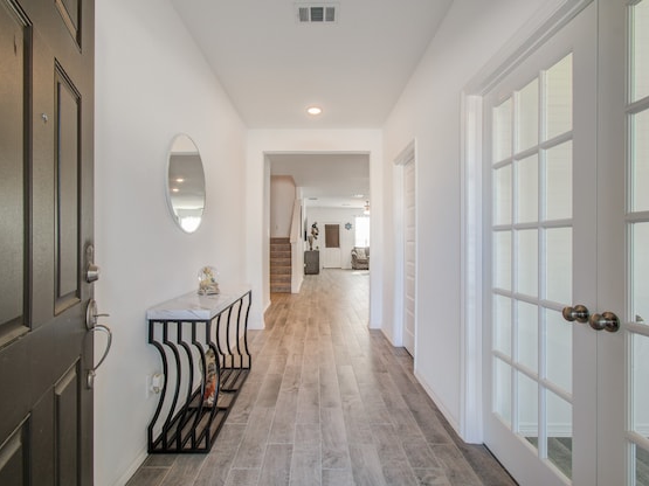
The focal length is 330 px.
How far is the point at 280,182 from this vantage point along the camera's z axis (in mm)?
7666

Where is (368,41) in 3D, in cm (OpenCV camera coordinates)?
(31, -144, 235)

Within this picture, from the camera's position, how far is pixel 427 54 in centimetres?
246

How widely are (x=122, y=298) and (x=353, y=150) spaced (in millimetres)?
3344

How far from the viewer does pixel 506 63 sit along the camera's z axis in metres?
1.51

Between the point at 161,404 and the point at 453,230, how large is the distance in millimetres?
1884

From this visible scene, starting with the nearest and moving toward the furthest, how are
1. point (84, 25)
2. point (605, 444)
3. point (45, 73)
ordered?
point (45, 73), point (84, 25), point (605, 444)

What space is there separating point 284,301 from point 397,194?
11.3 ft

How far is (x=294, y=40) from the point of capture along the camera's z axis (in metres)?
2.32

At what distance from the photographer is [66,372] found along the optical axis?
2.47 ft

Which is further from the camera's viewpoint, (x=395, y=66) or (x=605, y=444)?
(x=395, y=66)

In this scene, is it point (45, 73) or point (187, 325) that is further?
point (187, 325)

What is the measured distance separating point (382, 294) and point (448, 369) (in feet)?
6.76

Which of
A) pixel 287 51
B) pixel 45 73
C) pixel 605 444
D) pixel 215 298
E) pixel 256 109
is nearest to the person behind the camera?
pixel 45 73

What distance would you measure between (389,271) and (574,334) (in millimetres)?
2484

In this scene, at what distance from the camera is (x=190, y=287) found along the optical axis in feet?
7.20

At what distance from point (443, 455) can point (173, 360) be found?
1.61 m

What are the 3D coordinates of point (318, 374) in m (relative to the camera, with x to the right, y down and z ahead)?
(-0.05, 1.10, 2.75)

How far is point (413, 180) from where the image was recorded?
3.11m

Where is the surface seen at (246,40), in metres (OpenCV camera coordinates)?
(-0.56, -1.44, 2.32)

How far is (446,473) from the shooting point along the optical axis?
5.21ft

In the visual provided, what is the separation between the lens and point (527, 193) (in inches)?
57.4

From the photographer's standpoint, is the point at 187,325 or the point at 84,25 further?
the point at 187,325
